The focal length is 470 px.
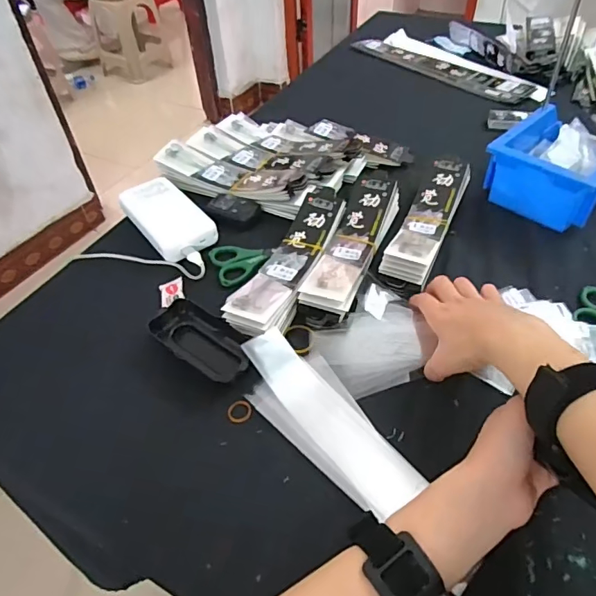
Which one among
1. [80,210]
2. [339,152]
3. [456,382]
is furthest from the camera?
[80,210]

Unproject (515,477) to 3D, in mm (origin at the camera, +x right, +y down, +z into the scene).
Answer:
(139, 114, 301)

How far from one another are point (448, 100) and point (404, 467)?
0.681 m

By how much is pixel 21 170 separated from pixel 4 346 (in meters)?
1.208

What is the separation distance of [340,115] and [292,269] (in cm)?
50.7

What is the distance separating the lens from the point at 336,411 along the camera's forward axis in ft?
1.340

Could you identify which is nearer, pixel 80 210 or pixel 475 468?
pixel 475 468

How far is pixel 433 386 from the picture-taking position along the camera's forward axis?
16.53 inches

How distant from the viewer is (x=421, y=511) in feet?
0.962

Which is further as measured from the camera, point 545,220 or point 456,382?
point 545,220

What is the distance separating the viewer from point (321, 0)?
2342 mm

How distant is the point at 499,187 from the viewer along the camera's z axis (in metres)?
0.570

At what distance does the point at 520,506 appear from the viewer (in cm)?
30.1

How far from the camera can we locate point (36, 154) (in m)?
1.496

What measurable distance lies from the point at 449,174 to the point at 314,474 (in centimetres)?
40.3

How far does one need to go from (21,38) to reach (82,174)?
46.9cm

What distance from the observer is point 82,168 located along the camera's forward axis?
5.600 ft

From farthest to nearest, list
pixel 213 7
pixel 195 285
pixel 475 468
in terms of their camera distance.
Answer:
pixel 213 7
pixel 195 285
pixel 475 468

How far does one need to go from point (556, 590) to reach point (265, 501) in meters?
0.206

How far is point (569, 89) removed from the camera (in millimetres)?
792

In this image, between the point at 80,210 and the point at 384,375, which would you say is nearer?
the point at 384,375

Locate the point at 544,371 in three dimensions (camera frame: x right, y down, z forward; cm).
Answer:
(14.7, 4.4, 28.2)

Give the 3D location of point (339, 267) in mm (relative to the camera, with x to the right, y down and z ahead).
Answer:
(43, -32, 488)
